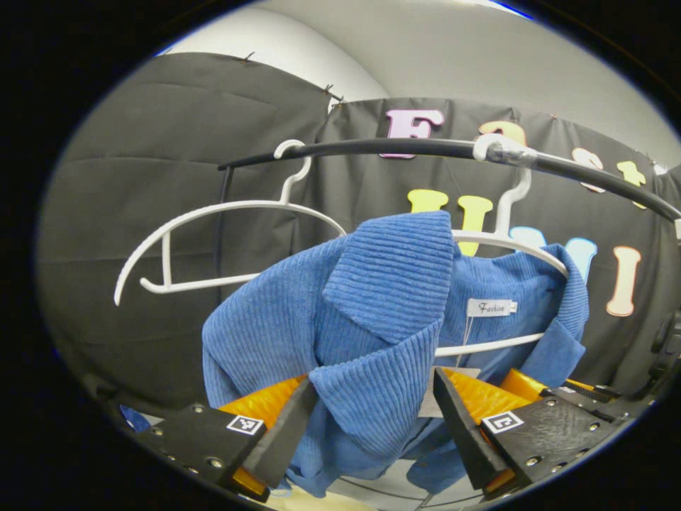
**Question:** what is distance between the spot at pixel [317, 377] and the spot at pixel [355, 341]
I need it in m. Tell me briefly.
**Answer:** About 0.031 m, straight-line.

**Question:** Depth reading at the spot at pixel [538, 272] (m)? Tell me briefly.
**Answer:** Looks like 0.158 m.

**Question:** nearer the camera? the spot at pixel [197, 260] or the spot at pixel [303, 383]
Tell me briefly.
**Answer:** the spot at pixel [303, 383]

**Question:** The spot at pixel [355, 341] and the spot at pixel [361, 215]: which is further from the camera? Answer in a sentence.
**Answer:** That's the spot at pixel [361, 215].

